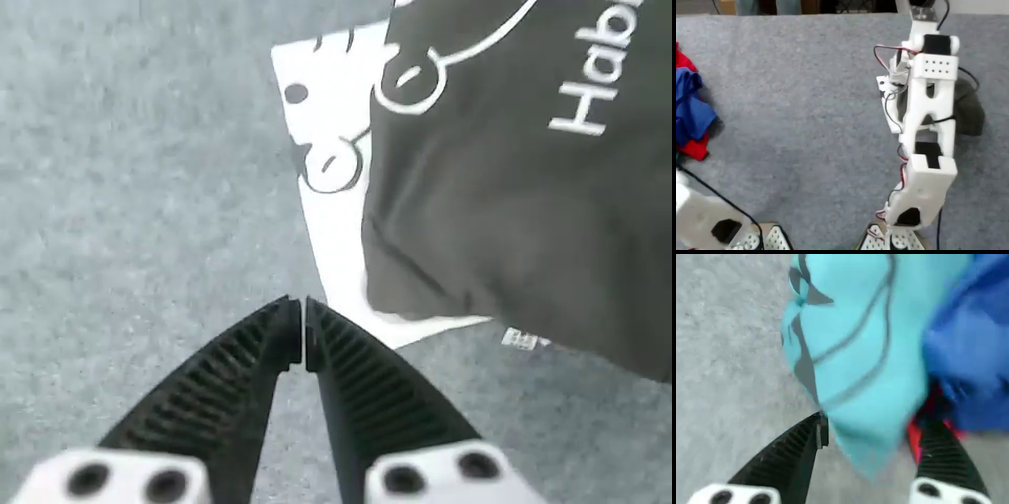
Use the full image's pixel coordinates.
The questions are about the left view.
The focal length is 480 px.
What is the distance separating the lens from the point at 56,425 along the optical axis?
0.27 m

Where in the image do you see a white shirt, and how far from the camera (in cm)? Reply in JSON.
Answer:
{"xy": [336, 222], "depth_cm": 21.9}

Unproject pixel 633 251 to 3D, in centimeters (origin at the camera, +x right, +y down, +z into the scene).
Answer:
(11.7, 0.2, 18.5)

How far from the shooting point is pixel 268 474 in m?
0.27

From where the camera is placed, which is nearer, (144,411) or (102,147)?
(144,411)

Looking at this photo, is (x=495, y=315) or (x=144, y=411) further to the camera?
(x=495, y=315)

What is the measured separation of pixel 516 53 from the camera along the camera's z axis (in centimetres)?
17.9

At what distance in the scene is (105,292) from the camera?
0.25 meters

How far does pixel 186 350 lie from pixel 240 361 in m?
0.16

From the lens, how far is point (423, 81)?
0.19m

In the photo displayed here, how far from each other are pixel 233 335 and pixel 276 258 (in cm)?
12.5

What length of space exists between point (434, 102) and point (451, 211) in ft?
0.15

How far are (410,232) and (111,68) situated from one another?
0.16 metres

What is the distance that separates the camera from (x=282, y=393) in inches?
10.10

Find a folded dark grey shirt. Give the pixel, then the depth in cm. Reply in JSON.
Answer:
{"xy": [526, 188], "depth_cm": 18.8}

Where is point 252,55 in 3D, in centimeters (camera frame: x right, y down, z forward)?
(-3.5, -8.7, 21.8)

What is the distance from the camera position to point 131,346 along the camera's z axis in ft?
0.84

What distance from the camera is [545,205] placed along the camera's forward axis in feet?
0.61

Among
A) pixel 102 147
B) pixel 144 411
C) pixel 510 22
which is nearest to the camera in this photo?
pixel 144 411
